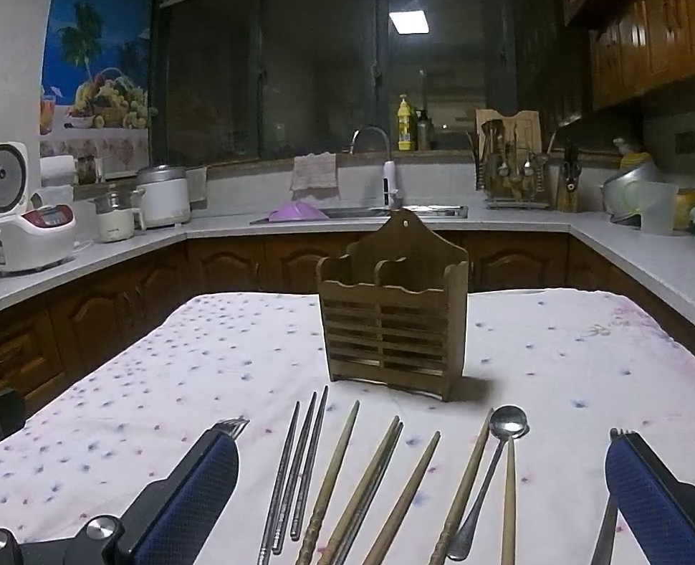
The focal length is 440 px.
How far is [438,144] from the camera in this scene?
1.997 m

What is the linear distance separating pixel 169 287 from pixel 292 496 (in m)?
1.459

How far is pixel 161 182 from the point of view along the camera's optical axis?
1841 millimetres

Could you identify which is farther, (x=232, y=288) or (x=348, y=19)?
(x=348, y=19)

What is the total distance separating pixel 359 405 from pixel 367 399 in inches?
0.51

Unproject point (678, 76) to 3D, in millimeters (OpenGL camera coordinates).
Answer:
(881, 600, -868)

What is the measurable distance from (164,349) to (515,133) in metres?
1.547

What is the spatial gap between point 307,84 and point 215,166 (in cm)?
63.6

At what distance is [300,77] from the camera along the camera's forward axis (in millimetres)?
2154

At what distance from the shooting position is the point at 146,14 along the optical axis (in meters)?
2.114

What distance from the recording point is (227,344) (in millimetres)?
624

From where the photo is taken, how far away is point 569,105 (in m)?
1.801

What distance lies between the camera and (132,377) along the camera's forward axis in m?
0.527

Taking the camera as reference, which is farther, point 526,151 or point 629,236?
point 526,151

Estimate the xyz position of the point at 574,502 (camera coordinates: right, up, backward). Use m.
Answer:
(0.159, -0.160, -0.260)

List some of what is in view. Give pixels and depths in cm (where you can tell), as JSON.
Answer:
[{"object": "sink", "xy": [361, 213]}, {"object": "spoon", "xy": [486, 478], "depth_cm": 30.7}, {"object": "small fork", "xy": [605, 525], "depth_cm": 23.0}, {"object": "wooden utensil holder", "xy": [393, 310], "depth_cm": 43.9}]

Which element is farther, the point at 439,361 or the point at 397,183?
the point at 397,183

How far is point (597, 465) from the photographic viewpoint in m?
0.294
